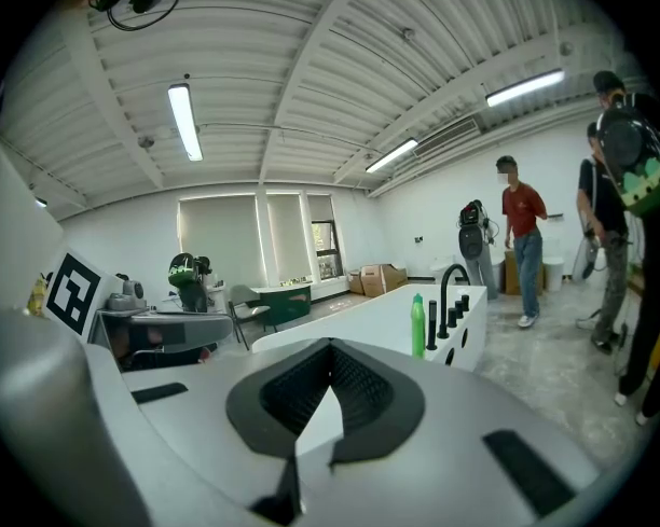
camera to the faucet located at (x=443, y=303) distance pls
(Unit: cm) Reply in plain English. In this image, the depth of the faucet located at (x=443, y=303) is roughly 53.7 centimeters.
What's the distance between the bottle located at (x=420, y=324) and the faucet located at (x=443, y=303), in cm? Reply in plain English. The straight-line distance between the bottle located at (x=420, y=324) and the faucet located at (x=443, y=303) is 19.4 centimeters.
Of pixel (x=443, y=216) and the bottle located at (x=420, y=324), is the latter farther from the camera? no
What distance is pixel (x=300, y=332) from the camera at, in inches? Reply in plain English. The z-distance from the camera to pixel (x=300, y=332) is 34.7 inches.
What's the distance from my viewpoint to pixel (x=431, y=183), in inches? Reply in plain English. Seen from the camera, pixel (x=431, y=183) lies at a depth of 117.3 inches.
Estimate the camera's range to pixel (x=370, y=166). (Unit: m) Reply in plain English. The distance from the camera to pixel (x=370, y=166) is 2.759 meters.
